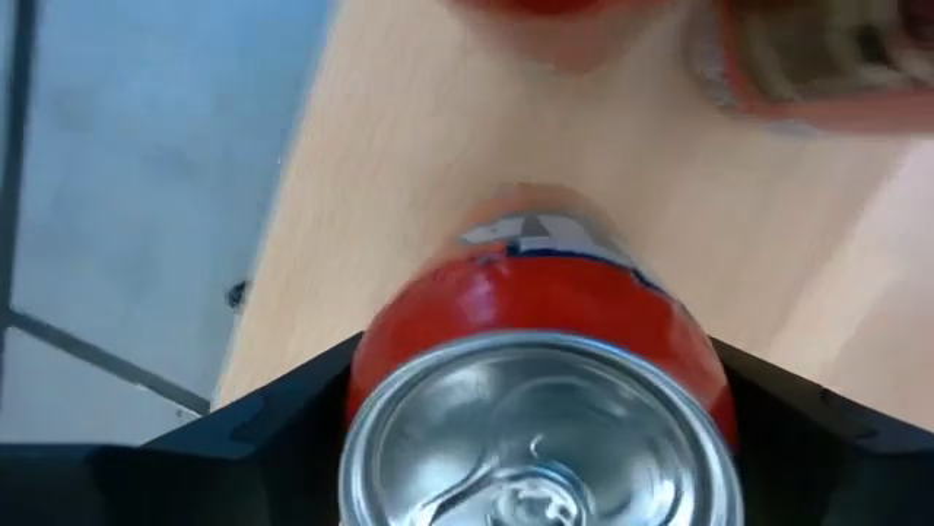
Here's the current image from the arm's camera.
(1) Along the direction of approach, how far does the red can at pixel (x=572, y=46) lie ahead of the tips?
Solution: ~75 mm.
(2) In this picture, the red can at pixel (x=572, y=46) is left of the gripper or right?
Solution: Right.
